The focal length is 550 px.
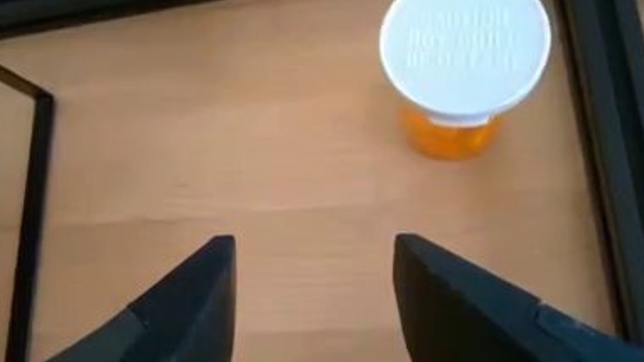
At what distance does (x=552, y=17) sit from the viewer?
21.8cm

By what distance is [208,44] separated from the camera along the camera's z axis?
0.24 m

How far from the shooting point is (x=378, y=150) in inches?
8.61

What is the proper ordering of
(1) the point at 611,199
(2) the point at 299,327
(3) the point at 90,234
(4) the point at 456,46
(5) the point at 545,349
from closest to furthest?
(5) the point at 545,349
(4) the point at 456,46
(1) the point at 611,199
(2) the point at 299,327
(3) the point at 90,234

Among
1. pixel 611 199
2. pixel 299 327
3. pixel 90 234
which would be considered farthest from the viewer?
pixel 90 234

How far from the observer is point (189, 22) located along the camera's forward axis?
0.805ft

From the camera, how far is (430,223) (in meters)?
0.21

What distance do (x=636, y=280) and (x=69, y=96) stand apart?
0.24 m

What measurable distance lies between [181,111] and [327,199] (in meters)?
0.08

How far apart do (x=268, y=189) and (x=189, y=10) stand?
0.10 m

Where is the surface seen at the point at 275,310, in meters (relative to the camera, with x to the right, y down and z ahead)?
(-0.019, 0.050, 0.211)

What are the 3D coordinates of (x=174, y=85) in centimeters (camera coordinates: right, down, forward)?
(-6.7, -4.4, 24.0)

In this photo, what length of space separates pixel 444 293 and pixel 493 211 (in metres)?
0.12

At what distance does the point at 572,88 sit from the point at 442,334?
152 millimetres

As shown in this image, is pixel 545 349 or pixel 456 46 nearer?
pixel 545 349

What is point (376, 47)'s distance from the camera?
8.96 inches

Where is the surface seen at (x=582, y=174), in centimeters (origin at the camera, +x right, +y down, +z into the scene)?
(9.3, -0.3, 20.4)

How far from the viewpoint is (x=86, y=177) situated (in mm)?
238

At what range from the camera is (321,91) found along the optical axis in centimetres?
22.8

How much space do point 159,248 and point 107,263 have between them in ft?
0.08

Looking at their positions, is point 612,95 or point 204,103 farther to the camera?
point 204,103

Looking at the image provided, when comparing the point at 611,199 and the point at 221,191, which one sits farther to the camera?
the point at 221,191

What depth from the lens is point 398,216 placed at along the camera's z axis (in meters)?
0.21
